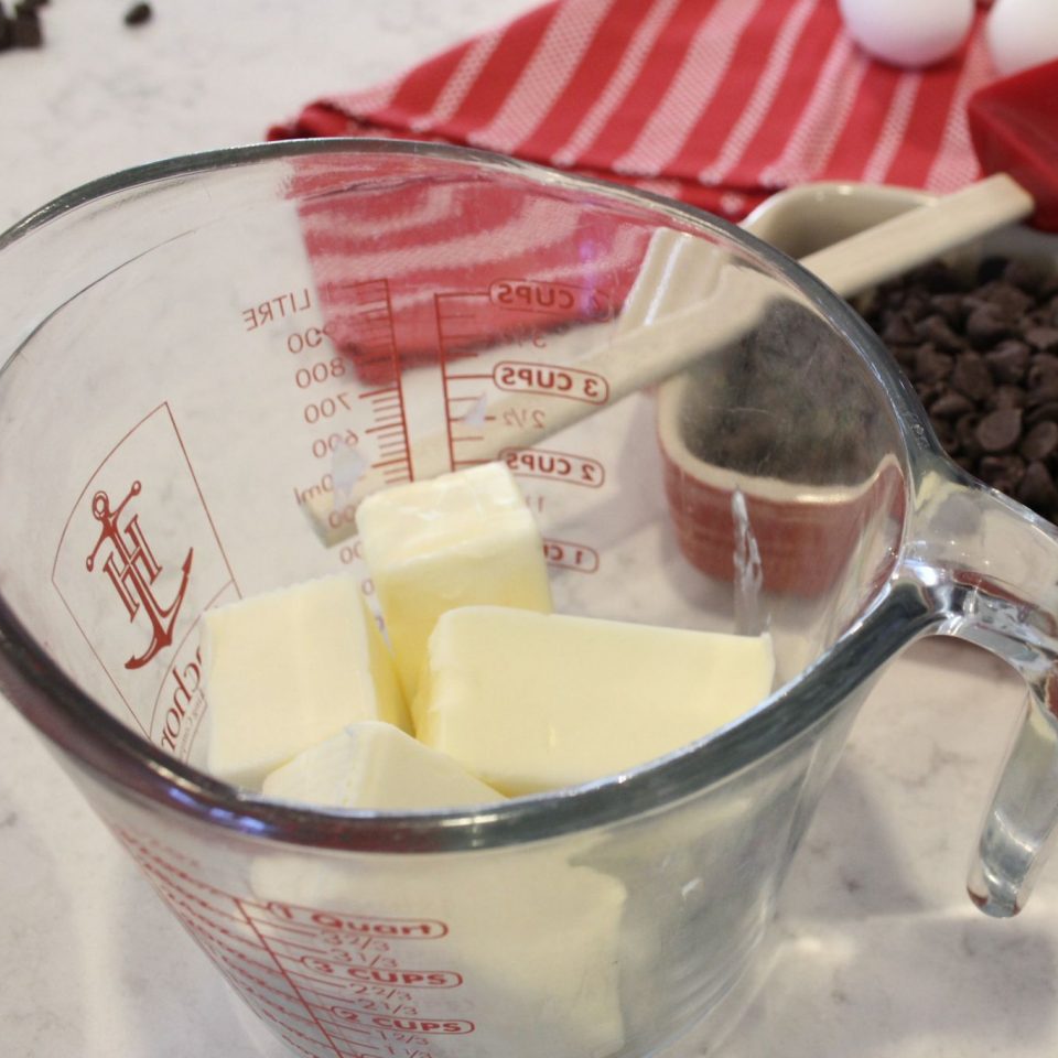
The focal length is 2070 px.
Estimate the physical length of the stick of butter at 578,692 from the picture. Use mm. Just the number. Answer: 65
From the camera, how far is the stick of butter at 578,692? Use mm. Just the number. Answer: 378
